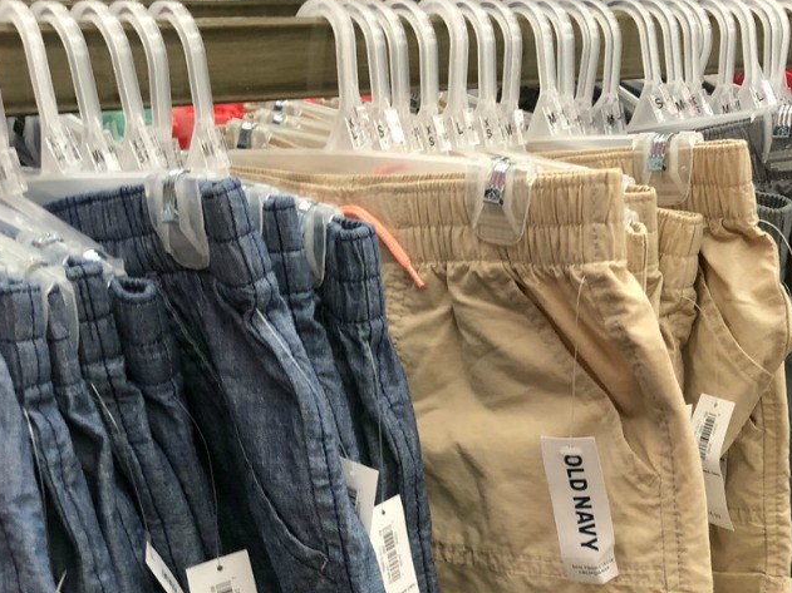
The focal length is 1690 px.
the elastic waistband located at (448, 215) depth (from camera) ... 82.6 cm
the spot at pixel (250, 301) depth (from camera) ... 72.7 cm
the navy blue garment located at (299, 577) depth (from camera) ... 74.8 cm
